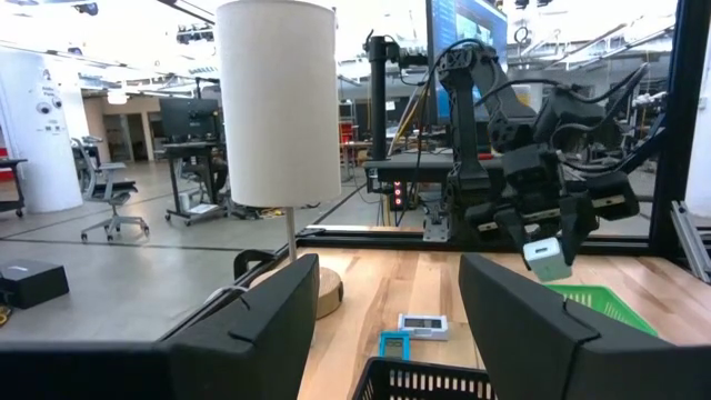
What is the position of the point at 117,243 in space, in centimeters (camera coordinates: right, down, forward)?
(-238.6, 39.8, 352.1)

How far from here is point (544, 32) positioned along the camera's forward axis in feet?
13.713

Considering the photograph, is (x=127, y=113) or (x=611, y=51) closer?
(x=611, y=51)

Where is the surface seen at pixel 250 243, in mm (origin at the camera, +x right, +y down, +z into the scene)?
(-1013, 377, 3368)

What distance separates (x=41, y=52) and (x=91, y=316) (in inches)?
150.89

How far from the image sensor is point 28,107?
13.645ft

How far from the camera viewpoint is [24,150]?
4178 millimetres

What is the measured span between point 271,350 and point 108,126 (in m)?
6.453

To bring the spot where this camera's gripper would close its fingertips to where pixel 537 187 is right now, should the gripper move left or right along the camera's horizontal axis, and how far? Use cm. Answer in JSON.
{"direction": "right", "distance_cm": 21.0}

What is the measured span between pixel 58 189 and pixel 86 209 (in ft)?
1.571

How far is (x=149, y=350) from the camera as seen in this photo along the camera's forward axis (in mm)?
35

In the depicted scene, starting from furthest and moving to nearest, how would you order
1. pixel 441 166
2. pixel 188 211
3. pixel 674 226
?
pixel 188 211 → pixel 441 166 → pixel 674 226

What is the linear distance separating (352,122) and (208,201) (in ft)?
6.433

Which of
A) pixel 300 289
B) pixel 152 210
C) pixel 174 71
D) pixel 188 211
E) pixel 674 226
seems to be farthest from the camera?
pixel 174 71

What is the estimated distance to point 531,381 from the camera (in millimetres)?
69

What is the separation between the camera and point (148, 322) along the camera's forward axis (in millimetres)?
2088

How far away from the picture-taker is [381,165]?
1113 millimetres

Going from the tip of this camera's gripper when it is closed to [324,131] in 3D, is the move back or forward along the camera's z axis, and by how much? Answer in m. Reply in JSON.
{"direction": "forward", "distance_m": 0.358}

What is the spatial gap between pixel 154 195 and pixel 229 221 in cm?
160.4

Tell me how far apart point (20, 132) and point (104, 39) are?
5.108 feet

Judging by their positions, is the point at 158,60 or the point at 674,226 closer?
the point at 674,226

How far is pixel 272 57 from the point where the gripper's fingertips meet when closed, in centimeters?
38.0

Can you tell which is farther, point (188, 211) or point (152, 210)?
point (152, 210)

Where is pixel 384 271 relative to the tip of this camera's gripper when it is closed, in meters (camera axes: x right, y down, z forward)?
(0.038, 0.105, 0.547)

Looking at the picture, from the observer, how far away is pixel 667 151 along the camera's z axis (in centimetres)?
61.9

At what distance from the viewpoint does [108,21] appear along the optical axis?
4.613 meters

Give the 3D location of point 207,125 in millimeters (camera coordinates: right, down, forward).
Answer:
(-1637, -849, 3872)
